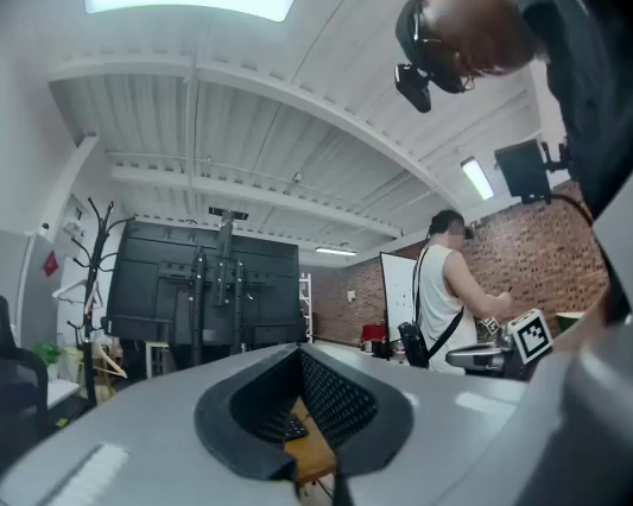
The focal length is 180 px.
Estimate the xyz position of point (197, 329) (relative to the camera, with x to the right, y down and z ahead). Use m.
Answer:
(-0.553, 0.357, 0.695)

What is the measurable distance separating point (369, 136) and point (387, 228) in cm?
276.8

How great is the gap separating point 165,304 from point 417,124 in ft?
8.665

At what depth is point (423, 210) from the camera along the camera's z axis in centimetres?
335.9

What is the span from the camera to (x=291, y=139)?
180.0 cm

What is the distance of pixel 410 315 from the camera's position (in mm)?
1714

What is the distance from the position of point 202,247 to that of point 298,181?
1865 millimetres

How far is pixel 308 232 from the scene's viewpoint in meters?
3.935

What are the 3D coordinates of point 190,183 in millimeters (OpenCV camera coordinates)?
(-1576, -903, 1900)

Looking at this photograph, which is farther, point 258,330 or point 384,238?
point 384,238

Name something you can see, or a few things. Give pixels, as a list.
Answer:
- keyboard [289, 427]

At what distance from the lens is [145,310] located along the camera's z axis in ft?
2.141

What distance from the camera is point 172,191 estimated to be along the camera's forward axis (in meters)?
2.126

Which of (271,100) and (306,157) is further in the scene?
(306,157)

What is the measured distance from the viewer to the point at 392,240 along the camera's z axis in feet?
14.715

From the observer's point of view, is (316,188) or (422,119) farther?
(316,188)

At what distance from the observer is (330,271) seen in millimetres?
5507

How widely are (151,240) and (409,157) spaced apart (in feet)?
8.420
